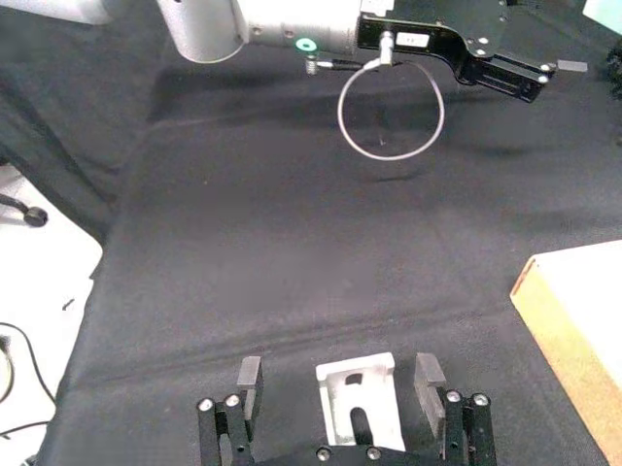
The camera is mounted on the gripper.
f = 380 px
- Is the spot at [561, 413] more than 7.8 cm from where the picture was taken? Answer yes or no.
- yes
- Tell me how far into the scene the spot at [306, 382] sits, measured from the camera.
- around 21.0 cm
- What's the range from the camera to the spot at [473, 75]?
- around 25.6 cm
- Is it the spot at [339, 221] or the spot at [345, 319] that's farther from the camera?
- the spot at [339, 221]
